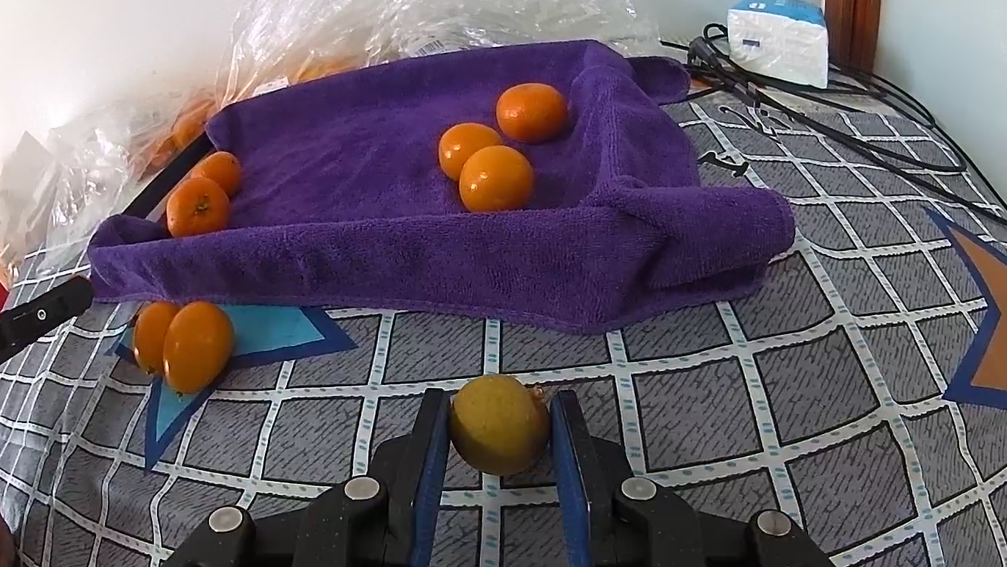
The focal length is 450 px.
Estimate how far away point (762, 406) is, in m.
0.120
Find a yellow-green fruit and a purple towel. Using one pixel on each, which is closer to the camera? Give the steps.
Yellow-green fruit: at (497, 419), depth ≈ 10.2 cm
Purple towel: at (321, 177), depth ≈ 26.1 cm
Compare the depths: 10.2 < 26.1
Answer: yellow-green fruit
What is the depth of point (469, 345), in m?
0.160
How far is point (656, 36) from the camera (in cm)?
33.5
